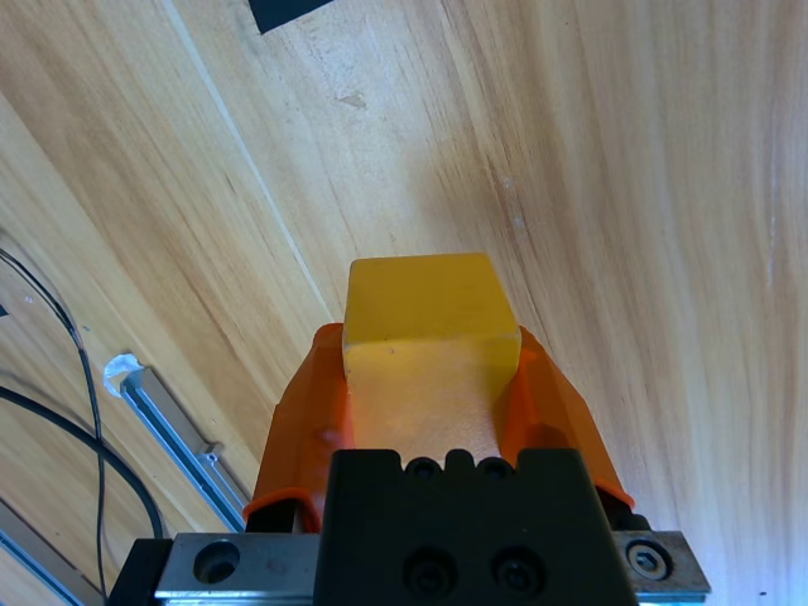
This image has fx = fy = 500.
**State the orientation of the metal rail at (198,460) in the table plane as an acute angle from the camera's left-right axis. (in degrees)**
69°

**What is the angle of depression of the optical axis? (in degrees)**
61°

